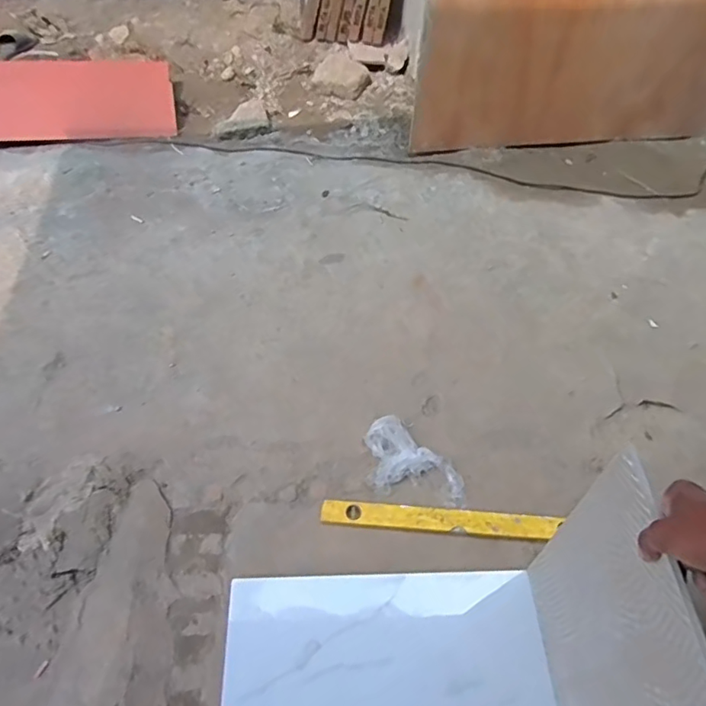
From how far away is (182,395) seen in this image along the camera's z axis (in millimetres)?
1378

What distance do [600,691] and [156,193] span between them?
1.885m

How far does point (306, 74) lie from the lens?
244.5 cm

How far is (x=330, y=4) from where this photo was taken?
2.395 meters

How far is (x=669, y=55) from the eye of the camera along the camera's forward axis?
198.4cm

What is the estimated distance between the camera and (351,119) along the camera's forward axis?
2251 millimetres

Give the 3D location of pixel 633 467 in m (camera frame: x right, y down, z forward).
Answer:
(0.313, 0.128, 0.595)

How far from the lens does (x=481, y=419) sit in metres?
1.392

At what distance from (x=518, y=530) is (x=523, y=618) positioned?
18.9 centimetres

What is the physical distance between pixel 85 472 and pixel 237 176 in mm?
1168

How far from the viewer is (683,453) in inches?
53.69

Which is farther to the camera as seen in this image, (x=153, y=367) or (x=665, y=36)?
(x=665, y=36)

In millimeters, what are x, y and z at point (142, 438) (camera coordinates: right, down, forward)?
(-523, 211, 1324)

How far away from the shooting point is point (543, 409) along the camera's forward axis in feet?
4.568

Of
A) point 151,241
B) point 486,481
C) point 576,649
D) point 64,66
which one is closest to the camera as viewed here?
point 576,649

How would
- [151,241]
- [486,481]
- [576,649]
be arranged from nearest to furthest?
[576,649], [486,481], [151,241]

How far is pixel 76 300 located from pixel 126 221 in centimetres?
38.5

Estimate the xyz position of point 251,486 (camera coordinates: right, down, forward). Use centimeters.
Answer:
(-23.7, 31.2, 124.3)

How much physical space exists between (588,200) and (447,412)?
1117 millimetres

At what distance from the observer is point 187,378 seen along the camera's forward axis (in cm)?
140.6

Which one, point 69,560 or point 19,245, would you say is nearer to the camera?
point 69,560

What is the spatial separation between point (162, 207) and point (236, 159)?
359 mm

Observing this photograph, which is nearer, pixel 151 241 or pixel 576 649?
pixel 576 649
